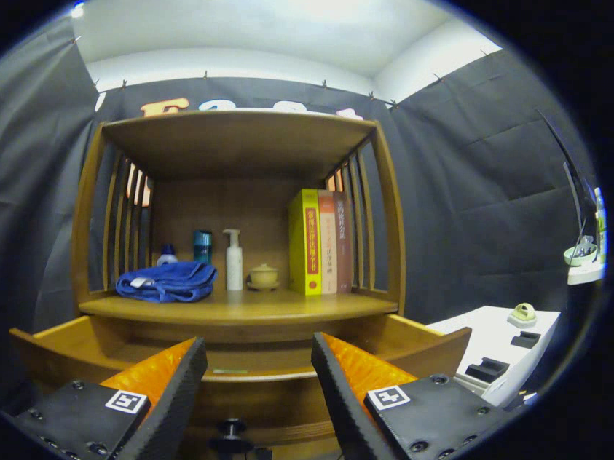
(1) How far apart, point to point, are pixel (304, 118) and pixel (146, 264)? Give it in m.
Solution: about 0.623 m
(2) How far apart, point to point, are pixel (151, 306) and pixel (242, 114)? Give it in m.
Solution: about 0.450 m
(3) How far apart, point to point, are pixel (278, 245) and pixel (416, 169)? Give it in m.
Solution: about 1.060 m
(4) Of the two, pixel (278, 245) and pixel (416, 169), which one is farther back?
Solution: pixel (416, 169)
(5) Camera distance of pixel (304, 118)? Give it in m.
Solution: about 0.442 m
